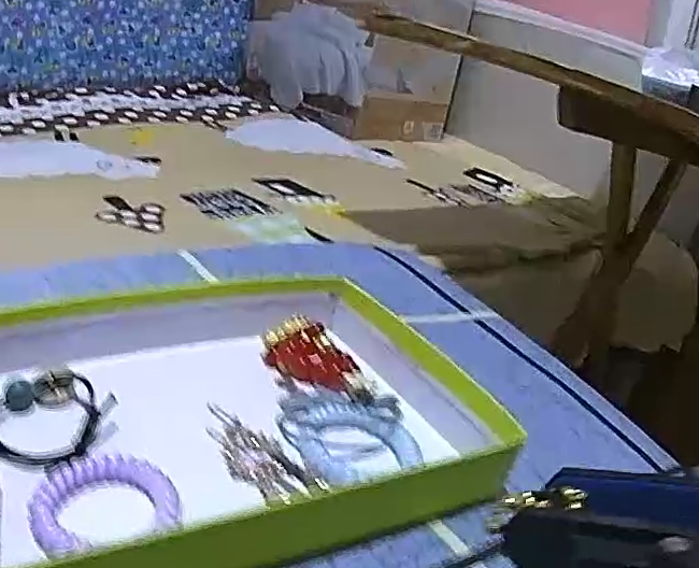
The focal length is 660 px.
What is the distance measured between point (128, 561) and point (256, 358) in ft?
0.557

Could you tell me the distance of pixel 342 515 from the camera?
0.705 feet

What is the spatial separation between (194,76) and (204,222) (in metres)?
0.917

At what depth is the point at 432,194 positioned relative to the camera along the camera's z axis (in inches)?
41.47

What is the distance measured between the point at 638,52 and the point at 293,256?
110.9 cm

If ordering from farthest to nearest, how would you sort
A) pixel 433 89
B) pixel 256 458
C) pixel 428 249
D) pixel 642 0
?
pixel 433 89 > pixel 642 0 > pixel 428 249 > pixel 256 458

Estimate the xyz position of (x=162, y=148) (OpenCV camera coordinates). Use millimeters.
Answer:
(-284, -227, 1020)

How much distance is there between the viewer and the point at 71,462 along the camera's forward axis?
226 millimetres

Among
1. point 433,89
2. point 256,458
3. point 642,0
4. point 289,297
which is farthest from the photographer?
point 433,89

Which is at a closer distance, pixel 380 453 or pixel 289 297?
pixel 380 453

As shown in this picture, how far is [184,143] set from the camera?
107.1cm

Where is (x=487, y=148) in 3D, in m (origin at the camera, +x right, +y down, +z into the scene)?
(0.318, -0.324, 1.500)

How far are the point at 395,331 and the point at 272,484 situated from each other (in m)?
0.119

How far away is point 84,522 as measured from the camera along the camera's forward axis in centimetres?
20.6

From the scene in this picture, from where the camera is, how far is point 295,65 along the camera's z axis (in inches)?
56.01

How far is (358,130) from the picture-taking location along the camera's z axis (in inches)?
52.86

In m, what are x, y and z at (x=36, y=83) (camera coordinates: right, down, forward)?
(-0.626, -0.468, 1.260)

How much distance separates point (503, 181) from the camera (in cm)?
123.6

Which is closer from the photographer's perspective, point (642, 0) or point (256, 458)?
point (256, 458)

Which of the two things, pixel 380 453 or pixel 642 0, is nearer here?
pixel 380 453

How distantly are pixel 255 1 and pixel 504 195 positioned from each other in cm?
76.6

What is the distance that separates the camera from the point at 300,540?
20.8 cm

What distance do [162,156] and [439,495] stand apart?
849mm
